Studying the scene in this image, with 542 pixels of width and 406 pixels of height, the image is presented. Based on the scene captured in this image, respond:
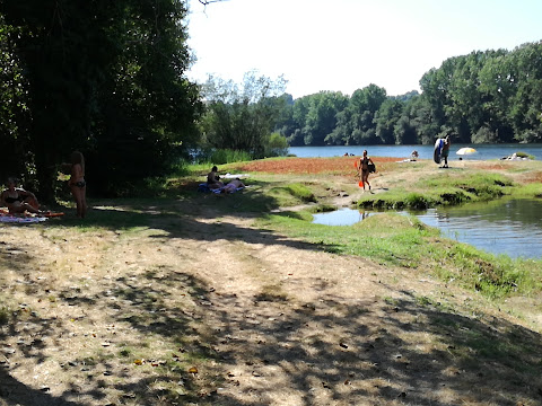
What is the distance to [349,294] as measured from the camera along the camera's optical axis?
9457mm

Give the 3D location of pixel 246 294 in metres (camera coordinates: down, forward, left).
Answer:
(1.58, 9.38, 0.42)

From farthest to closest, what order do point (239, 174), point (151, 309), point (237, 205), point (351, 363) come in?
point (239, 174), point (237, 205), point (151, 309), point (351, 363)

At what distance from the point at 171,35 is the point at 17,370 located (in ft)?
70.4

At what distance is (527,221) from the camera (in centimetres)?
2247

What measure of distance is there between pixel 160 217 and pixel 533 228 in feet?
45.5

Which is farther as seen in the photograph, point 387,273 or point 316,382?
point 387,273

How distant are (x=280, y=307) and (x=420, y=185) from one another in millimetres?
24387

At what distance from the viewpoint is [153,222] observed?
52.1 feet

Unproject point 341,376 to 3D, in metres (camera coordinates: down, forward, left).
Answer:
(1.99, 6.29, -0.81)

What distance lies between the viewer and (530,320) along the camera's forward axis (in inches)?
400

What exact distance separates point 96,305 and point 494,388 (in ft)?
17.7

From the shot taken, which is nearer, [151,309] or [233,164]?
[151,309]

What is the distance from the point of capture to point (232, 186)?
87.5ft

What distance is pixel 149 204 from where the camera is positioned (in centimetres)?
2162

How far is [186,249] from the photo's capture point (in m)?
12.5

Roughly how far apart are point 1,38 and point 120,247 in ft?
28.5

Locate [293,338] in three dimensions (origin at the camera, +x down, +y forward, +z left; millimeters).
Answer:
(1831, 7370, -295)

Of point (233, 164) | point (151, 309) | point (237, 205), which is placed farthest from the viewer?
point (233, 164)

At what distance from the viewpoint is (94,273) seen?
9.59 meters

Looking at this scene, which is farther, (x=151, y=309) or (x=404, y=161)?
(x=404, y=161)

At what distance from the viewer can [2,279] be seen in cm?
841

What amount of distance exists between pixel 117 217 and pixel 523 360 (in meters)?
12.2
